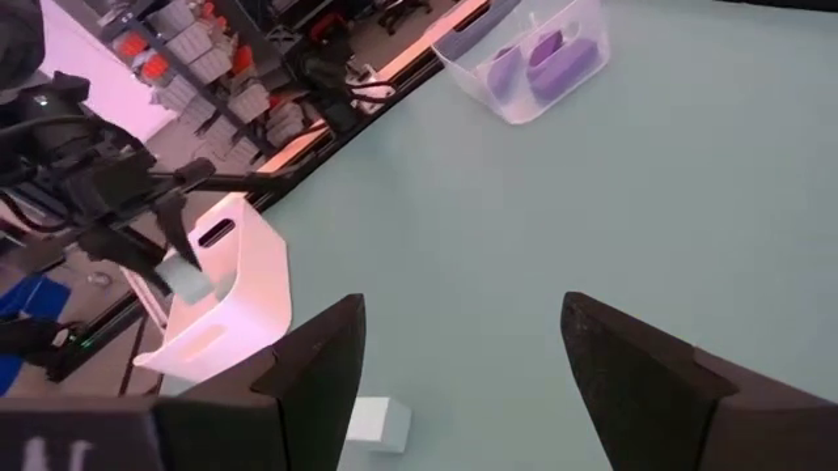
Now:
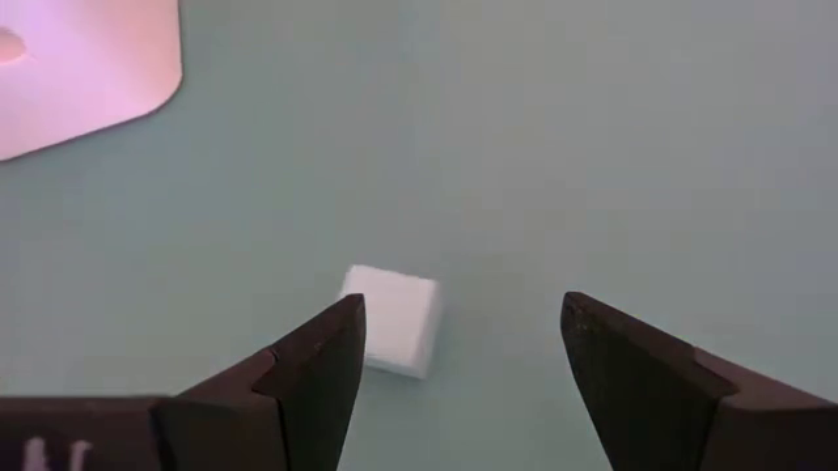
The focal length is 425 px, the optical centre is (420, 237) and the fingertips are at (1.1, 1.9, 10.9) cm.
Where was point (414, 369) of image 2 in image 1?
[391, 446]
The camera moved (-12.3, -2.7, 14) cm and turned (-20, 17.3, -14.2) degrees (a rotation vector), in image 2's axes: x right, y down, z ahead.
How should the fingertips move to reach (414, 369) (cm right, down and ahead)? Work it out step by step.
In image 1: (391, 446)
Lens distortion: small
Without the rotation = (391, 446) rotated by (20, -17.3, 14.2) degrees = (232, 264)
Disparity in x = 232 - 414 = -182 px
Pixels from centre = 232 - 420 = -188 px
Depth = (focal length * move right - pixels from centre * move ahead) / disparity = (425 * (-12.3) - (-188) * 14) / (-182) = (-5227.5 - (-2632)) / (-182) = -2595.5 / (-182) = 14.3 cm
Right of the camera = (x - centre x) * depth / focal length = (414 - 420) * 14.3 / 425 = -0.2 cm
Down from the camera = (y - centre y) * depth / focal length = (369 - 237) * 14.3 / 425 = 4.4 cm
From the fingertips = (right, down, depth) - fingertips = (-0.2, 4.4, 14.3) - (1.1, 1.9, 10.9) = (-1.3, 2.5, 3.4) cm
Is that point where the fingertips would close? no
